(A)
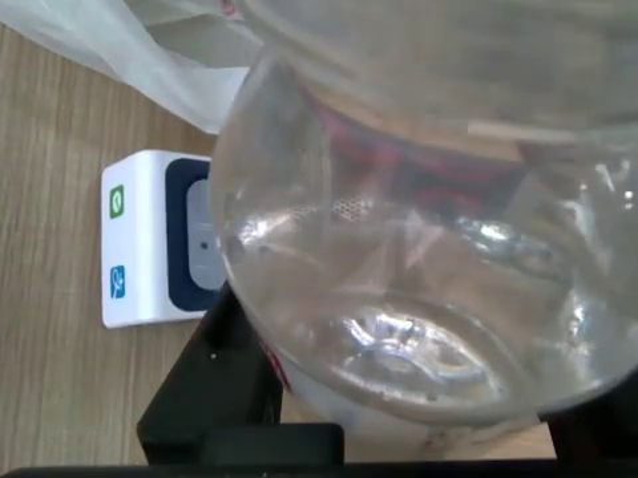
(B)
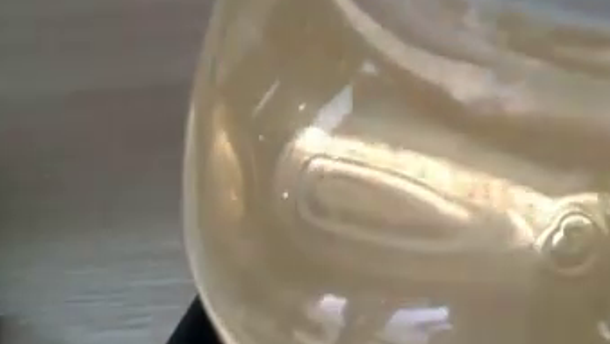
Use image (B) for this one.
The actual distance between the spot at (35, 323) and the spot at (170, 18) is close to 8.0 inches.
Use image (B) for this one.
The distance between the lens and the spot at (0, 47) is 17.0 inches.
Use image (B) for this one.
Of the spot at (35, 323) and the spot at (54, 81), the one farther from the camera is the spot at (54, 81).
